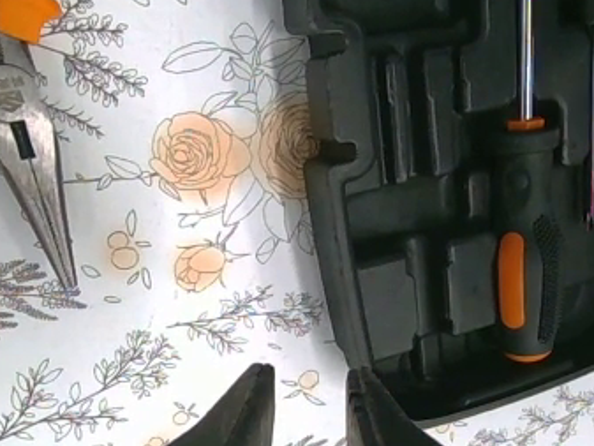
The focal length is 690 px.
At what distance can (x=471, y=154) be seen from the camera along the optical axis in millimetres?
253

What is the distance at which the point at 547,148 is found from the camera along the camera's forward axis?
25.4 cm

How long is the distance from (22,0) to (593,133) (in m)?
0.205

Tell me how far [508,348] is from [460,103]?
0.331ft

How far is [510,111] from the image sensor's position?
25.1 centimetres

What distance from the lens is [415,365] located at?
10.64 inches

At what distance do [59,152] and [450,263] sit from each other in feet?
0.455

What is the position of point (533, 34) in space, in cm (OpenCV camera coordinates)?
(8.4, -6.7, 24.8)

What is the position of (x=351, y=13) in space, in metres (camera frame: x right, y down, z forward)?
(0.018, -0.067, 0.228)

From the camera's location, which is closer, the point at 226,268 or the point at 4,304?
the point at 4,304

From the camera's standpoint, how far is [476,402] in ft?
0.869

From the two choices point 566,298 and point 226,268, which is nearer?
point 226,268

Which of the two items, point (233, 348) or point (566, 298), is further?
point (566, 298)

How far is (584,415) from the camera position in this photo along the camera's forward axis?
0.332 metres

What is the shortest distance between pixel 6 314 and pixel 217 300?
0.070 meters

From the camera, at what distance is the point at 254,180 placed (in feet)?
0.804

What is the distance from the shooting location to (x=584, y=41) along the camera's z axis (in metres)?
0.258

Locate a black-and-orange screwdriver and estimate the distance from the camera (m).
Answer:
[517,249], 0.257 m
